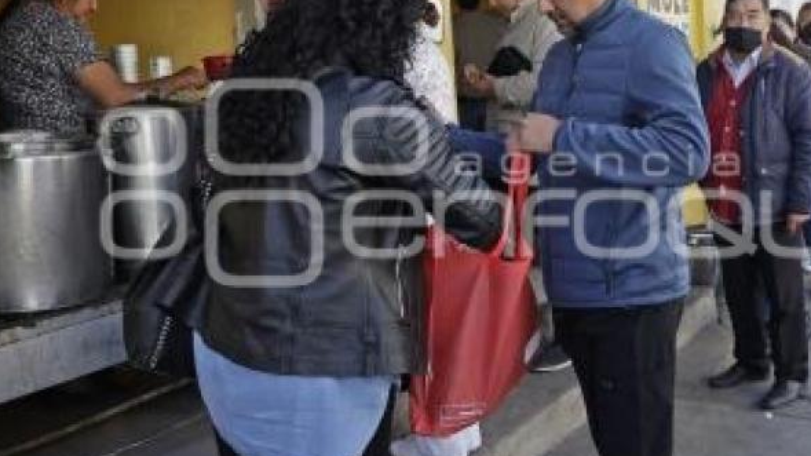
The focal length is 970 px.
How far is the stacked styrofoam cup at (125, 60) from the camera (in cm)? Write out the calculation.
Edges: (126, 43), (126, 82)
Real span ≈ 19.9 cm
Apparent span = 82 - 43 = 39 px
Depth = focal length * real span / apparent span = 970 * 19.9 / 39 = 494.9 cm
